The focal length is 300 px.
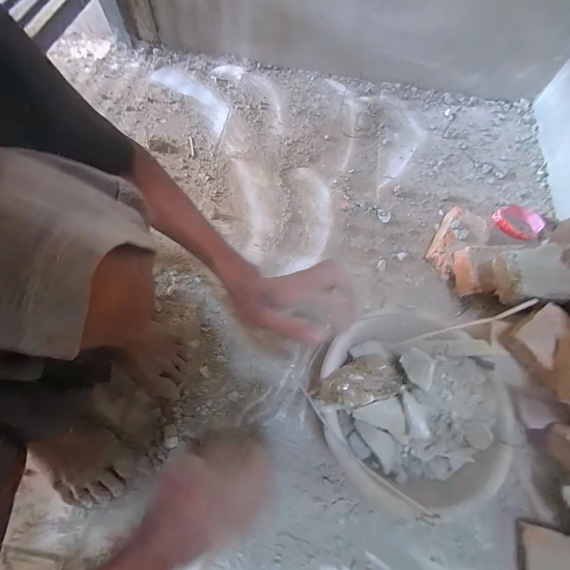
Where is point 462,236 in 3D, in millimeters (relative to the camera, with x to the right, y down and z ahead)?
(369, -100, 626)

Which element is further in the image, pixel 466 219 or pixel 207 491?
pixel 466 219

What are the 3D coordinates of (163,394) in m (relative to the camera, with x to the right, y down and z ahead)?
(-0.204, 0.183, 0.505)

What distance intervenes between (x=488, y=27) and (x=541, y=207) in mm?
439

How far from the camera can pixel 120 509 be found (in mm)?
441

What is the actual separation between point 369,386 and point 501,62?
0.919 metres

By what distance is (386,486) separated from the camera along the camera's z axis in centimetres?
33.8

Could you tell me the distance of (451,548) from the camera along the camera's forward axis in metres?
0.444

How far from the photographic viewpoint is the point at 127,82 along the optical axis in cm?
84.9

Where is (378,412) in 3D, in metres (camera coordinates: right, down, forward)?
(0.118, 0.161, 0.378)

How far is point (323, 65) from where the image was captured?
2.904ft

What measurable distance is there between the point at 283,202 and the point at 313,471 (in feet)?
1.765

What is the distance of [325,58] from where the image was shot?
869 millimetres

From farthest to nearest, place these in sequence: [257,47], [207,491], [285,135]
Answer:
[257,47] → [285,135] → [207,491]

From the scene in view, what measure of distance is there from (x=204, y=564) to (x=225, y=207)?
628 millimetres

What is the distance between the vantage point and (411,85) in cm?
86.8

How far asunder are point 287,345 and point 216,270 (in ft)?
0.801

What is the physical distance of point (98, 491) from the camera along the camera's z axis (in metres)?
0.441

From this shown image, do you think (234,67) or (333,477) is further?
(234,67)

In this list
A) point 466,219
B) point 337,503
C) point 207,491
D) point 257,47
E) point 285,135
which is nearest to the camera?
point 207,491

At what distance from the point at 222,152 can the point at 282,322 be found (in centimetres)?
46.9

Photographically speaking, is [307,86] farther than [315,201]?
Yes

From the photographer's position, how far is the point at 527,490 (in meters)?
0.457
